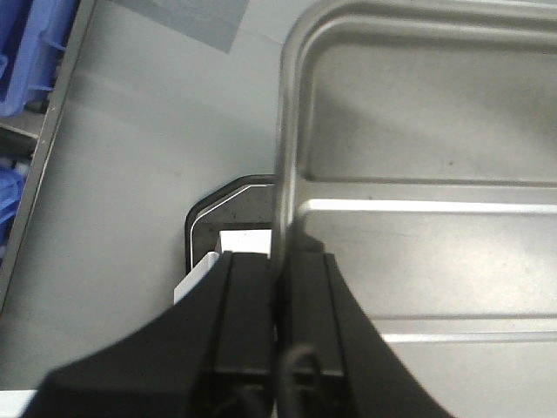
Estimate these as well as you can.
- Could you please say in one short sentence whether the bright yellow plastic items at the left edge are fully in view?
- The plastic items at the left edge are actually blue, not yellow, and they are only partly in view.
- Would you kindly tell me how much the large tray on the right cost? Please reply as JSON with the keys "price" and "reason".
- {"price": null, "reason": "The price can't be told from the photo."}
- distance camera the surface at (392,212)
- ~16.0 cm.
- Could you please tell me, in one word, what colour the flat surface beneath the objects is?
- Grey
